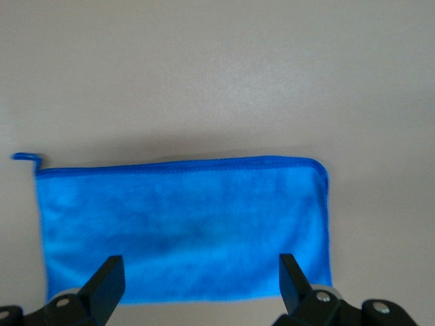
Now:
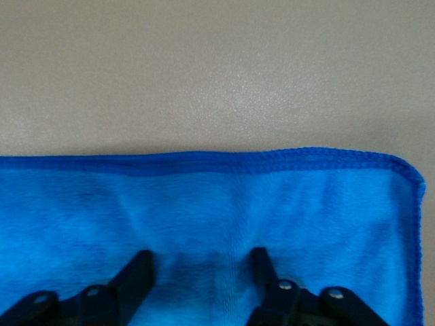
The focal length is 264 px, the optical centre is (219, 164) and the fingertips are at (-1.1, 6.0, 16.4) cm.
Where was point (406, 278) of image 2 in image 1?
[323, 225]
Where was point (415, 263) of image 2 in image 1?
[326, 217]
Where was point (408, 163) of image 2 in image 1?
[321, 163]
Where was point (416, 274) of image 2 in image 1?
[327, 223]
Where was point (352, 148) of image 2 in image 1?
[291, 155]
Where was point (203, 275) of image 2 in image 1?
[205, 227]
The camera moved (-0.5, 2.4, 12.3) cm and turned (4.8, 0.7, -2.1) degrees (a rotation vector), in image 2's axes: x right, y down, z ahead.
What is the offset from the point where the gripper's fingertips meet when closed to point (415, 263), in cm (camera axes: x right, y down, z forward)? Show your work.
In image 1: (326, 217)
Lens distortion: small
Corrected for the turn = (326, 217) rotated by (-4.8, -0.7, 2.1) degrees = (322, 244)
Disparity in x = 322 − 415 = -93 px
Pixels from centre = 322 − 219 = 103 px
Depth = (focal length × move right − pixels from centre × move ahead) ÷ disparity = (264 × (-0.5) − 103 × 12.3) ÷ (-93) = (-132 − 1266.9) ÷ (-93) = -1398.9 ÷ (-93) = 15.0 cm
Right of the camera ≈ 11.3 cm
Down from the camera ≈ 5.8 cm
From the fingertips = (right, down, depth) − fingertips = (11.3, 5.8, 15.0) − (-1.1, 6.0, 16.4) = (12.4, -0.2, -1.4) cm
Between the fingers? no
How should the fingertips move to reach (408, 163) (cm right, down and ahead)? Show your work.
In image 1: (321, 163)
Lens distortion: small
Corrected for the turn = (321, 163) rotated by (-4.8, -0.7, 2.1) degrees = (317, 189)
Disparity in x = 317 − 408 = -91 px
Pixels from centre = 317 − 219 = 98 px
Depth = (focal length × move right − pixels from centre × move ahead) ÷ disparity = (264 × (-0.5) − 98 × 12.3) ÷ (-91) = (-132 − 1205.4) ÷ (-91) = -1337.4 ÷ (-91) = 14.7 cm
Right of the camera ≈ 10.7 cm
Down from the camera ≈ 0.0 cm
From the fingertips = (right, down, depth) − fingertips = (10.7, 0.0, 14.7) − (-1.1, 6.0, 16.4) = (11.8, -6.0, -1.7) cm
Between the fingers? no
